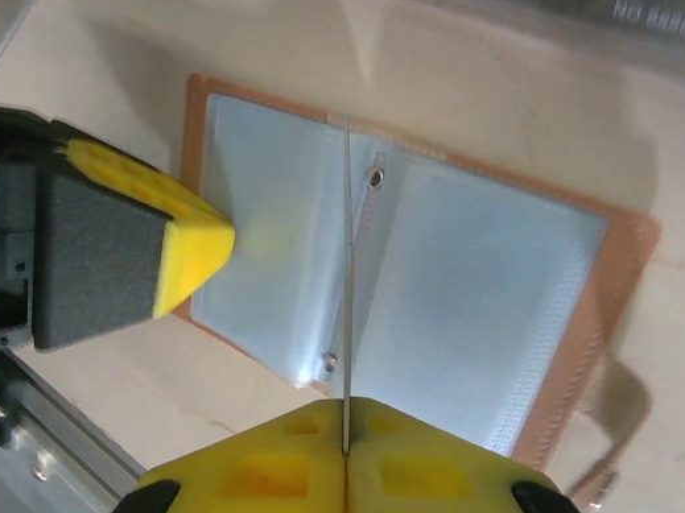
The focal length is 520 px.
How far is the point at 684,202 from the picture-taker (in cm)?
12.7

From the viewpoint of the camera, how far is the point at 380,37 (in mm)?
154

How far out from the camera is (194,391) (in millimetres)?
246

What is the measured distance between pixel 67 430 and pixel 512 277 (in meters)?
0.30

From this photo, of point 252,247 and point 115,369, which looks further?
point 115,369

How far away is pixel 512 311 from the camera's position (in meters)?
0.15

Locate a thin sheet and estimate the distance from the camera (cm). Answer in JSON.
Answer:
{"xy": [347, 268], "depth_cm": 17.1}

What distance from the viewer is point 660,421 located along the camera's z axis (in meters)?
0.14

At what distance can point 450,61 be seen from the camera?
0.479 ft

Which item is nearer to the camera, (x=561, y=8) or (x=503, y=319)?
(x=561, y=8)

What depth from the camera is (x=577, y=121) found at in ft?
0.44

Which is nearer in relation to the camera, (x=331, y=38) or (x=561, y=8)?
(x=561, y=8)

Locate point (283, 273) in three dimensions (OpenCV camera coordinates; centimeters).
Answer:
(-2.1, 0.6, 18.6)

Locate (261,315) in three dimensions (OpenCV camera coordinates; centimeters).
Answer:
(-3.1, 2.2, 19.8)

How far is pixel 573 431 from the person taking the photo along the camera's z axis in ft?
0.51

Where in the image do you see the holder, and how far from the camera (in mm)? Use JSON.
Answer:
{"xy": [475, 280], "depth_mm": 149}

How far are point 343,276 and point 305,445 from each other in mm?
102

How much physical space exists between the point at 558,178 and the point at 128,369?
0.748ft

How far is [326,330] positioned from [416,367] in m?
0.04
